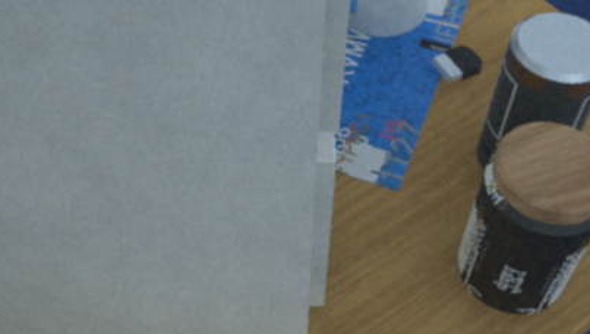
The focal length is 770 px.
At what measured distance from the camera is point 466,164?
594mm

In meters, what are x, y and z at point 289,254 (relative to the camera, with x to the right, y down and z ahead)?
(-0.003, 0.044, 0.395)

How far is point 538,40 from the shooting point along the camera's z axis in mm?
502

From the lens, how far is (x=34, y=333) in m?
0.46

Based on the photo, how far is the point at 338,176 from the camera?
1.921 ft

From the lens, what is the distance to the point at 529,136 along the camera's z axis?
455 millimetres

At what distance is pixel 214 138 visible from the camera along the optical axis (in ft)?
1.06

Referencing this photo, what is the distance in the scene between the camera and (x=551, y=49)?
1.632ft

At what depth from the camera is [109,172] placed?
340 millimetres

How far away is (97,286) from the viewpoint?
0.42m
